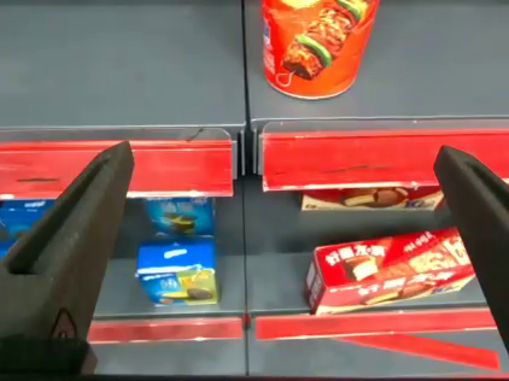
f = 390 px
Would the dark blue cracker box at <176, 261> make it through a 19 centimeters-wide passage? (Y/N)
Y
